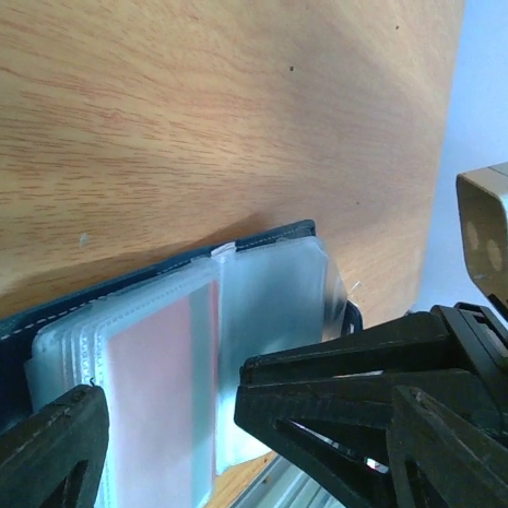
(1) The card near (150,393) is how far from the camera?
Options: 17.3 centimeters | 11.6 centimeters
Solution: 11.6 centimeters
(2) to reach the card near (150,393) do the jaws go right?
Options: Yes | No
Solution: No
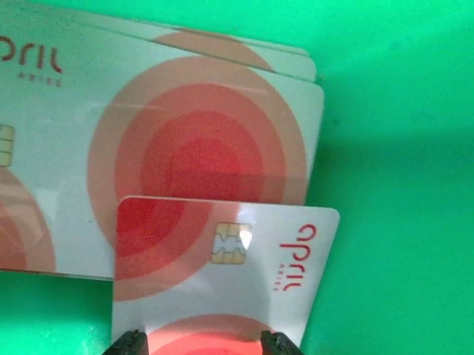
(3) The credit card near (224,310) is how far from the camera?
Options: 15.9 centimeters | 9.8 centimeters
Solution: 9.8 centimeters
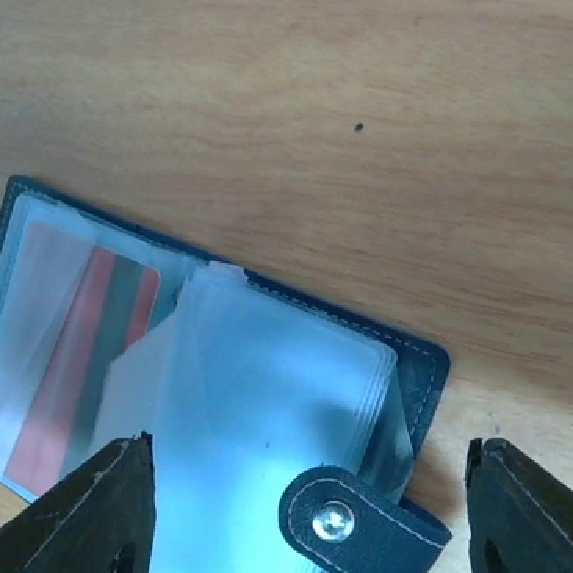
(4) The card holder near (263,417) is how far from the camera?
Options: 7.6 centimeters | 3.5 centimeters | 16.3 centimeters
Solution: 16.3 centimeters
